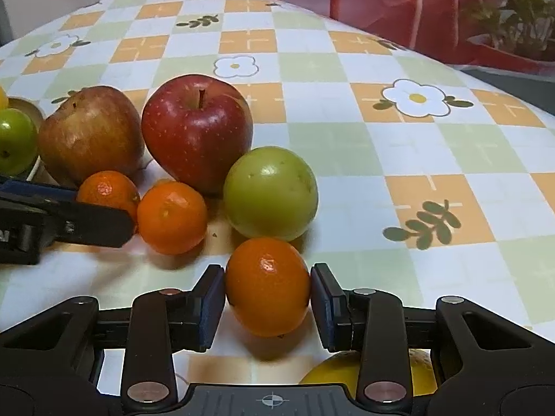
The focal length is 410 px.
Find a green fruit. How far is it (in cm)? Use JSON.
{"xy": [269, 188], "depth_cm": 19.3}
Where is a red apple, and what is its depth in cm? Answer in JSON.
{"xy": [197, 122], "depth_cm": 21.2}
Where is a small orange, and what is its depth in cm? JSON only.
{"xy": [266, 273], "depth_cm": 14.4}
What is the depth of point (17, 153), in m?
0.24
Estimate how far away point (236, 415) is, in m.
0.06
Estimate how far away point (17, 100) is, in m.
0.29
